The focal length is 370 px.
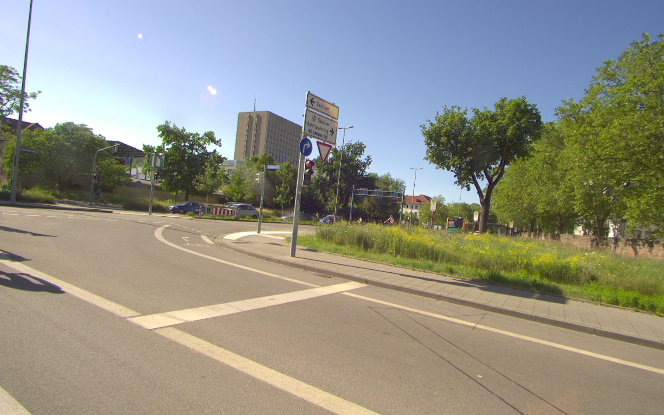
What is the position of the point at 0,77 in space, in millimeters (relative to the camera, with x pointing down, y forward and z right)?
(-17369, 52061, -46207)

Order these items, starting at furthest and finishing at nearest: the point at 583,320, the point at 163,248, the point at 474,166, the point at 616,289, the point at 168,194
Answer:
the point at 168,194 → the point at 474,166 → the point at 163,248 → the point at 616,289 → the point at 583,320

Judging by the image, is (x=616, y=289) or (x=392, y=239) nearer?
(x=616, y=289)

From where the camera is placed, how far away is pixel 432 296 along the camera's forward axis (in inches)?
341

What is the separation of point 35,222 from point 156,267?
8.81 m

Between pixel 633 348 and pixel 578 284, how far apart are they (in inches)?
201

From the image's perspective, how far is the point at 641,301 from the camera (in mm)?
9025

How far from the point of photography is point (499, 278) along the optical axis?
1083 centimetres

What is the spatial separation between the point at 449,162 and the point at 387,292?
18415 mm

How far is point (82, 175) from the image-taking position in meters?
43.6

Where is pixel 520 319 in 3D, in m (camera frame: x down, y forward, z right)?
(2.27, 7.60, 3.99)

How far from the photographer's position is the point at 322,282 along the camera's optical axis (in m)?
8.99

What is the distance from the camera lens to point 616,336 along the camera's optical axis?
22.4 ft

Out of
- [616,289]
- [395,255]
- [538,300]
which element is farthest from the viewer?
[395,255]

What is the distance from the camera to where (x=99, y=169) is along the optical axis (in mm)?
45038

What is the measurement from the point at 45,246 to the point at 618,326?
13.0m

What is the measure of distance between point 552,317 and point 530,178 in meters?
43.5

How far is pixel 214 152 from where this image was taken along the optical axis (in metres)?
55.4

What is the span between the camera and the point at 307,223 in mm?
40966

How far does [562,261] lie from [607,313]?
3.51 metres

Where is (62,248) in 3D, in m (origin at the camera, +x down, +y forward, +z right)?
(0.98, 9.18, -6.75)

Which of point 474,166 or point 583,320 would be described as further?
point 474,166

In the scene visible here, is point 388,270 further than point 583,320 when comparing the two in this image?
Yes
